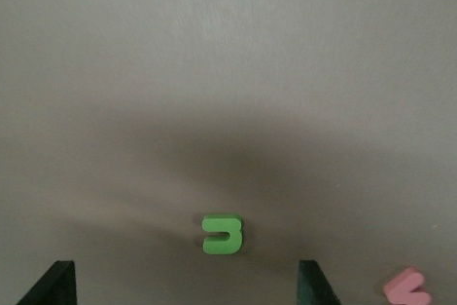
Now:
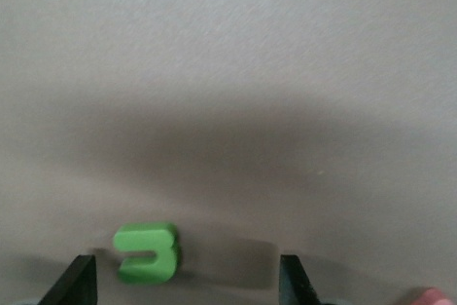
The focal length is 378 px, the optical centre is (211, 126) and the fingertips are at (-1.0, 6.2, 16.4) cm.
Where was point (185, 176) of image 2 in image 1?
[250, 184]
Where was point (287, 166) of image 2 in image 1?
[316, 181]
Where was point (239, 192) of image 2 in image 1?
[285, 196]
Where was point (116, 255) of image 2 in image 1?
[200, 235]
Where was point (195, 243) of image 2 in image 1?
[255, 228]
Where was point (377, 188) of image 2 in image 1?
[376, 197]
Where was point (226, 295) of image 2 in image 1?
[273, 265]
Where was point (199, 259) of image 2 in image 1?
[257, 239]
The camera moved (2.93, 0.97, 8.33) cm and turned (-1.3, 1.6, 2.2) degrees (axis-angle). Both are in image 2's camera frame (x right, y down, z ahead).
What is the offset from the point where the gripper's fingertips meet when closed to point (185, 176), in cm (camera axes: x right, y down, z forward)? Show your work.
Match in image 1: (250, 184)
Lens distortion: small
Without the rotation = (250, 184) rotated by (1.3, -1.6, -2.2) degrees = (241, 174)
Disparity in x = 241 - 185 = 56 px
Pixels from centre = 241 - 211 = 30 px
Depth = (focal length · move right - pixels from centre · move ahead) / disparity = (378 · 2.93 - 30 · 8.33) / 56 = (1107.54 - 249.9) / 56 = 857.64 / 56 = 15.3 cm
Right of the camera = (x - centre x) · depth / focal length = (185 - 211) · 15.3 / 378 = -1.1 cm
Down from the camera = (y - centre y) · depth / focal length = (176 - 126) · 15.3 / 378 = 2.0 cm
From the fingertips = (right, down, depth) - fingertips = (-1.1, 2.0, 15.3) - (-1.0, 6.2, 16.4) = (-0.1, -4.2, -1.1) cm
Would the fingertips close on that exact spot? no
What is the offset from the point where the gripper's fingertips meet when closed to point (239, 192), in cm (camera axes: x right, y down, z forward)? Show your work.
Match in image 1: (285, 196)
Lens distortion: small
Without the rotation = (285, 196) rotated by (1.3, -1.6, -2.2) degrees = (276, 184)
Disparity in x = 276 - 239 = 37 px
Pixels from centre = 276 - 211 = 65 px
Depth = (focal length · move right - pixels from centre · move ahead) / disparity = (378 · 2.93 - 65 · 8.33) / 37 = (1107.54 - 541.45) / 37 = 566.09 / 37 = 15.3 cm
Right of the camera = (x - centre x) · depth / focal length = (239 - 211) · 15.3 / 378 = 1.1 cm
Down from the camera = (y - centre y) · depth / focal length = (192 - 126) · 15.3 / 378 = 2.7 cm
From the fingertips = (right, down, depth) - fingertips = (1.1, 2.7, 15.3) - (-1.0, 6.2, 16.4) = (2.1, -3.5, -1.1) cm
Would the fingertips close on that exact spot? no
